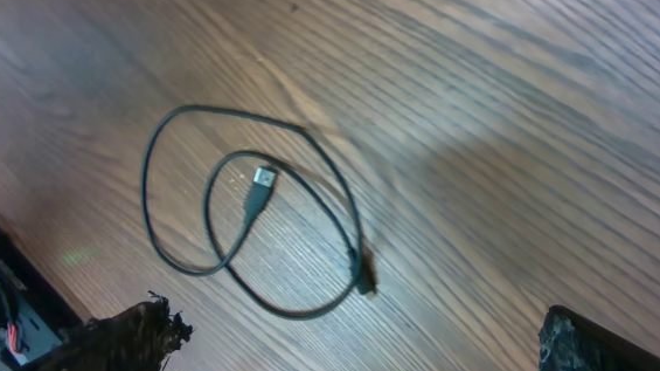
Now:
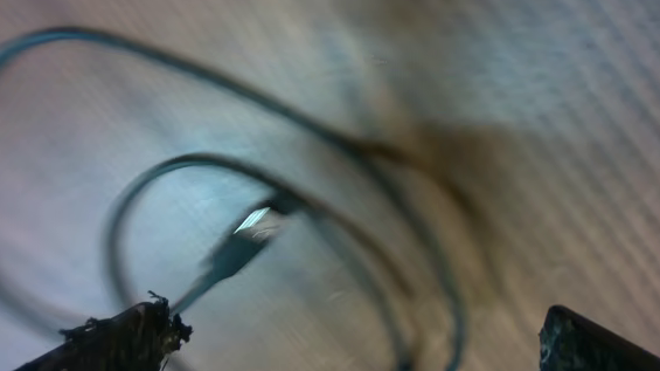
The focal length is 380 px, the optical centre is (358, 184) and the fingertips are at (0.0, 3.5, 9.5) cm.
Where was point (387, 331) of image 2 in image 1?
[339, 231]
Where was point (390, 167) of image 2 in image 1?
[317, 134]
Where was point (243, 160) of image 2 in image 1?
[253, 150]
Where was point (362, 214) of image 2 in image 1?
[310, 163]
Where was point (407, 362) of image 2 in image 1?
[356, 251]
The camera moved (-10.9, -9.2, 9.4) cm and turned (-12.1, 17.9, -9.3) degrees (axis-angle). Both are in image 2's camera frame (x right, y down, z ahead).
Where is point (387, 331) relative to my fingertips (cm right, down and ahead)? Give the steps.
In image 1: (339, 231)
Lens distortion: small
With the camera's turn undone = (339, 231) rotated by (12.1, -17.9, 9.3) degrees = (213, 136)
Parallax in y = 136 - 331 = -195 px
Pixels from centre = 136 - 184 = -48 px
Depth = (focal length · move down - pixels from centre · move ahead) / parallax = (380 · (-9.2) - (-48) · 9.4) / (-195) = (-3496 - (-451.2)) / (-195) = -3044.8 / (-195) = 15.6 cm
Right of the camera = (x - centre x) · depth / focal length = (387 - 358) · 15.6 / 380 = 1.2 cm
Down from the camera = (y - centre y) · depth / focal length = (331 - 184) · 15.6 / 380 = 6.0 cm
From the fingertips = (right, down, depth) - fingertips = (1.2, 6.0, 15.6) - (0.0, 3.5, 9.5) = (1.2, 2.5, 6.1) cm
Between the fingers? no
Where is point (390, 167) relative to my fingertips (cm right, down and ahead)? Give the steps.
In image 1: (317, 134)
Lens distortion: small
With the camera's turn undone = (317, 134) rotated by (12.1, -17.9, 9.3) degrees = (200, 22)
Parallax in x = 200 - 390 = -190 px
Pixels from centre = 200 - 358 = -158 px
Depth = (focal length · move right - pixels from centre · move ahead) / parallax = (380 · (-10.9) - (-158) · 9.4) / (-190) = (-4142 - (-1485.2)) / (-190) = -2656.8 / (-190) = 14.0 cm
Right of the camera = (x - centre x) · depth / focal length = (390 - 358) · 14.0 / 380 = 1.2 cm
Down from the camera = (y - centre y) · depth / focal length = (167 - 184) · 14.0 / 380 = -0.6 cm
From the fingertips = (right, down, depth) - fingertips = (1.2, -0.6, 14.0) - (0.0, 3.5, 9.5) = (1.2, -4.1, 4.5) cm
Between the fingers? no
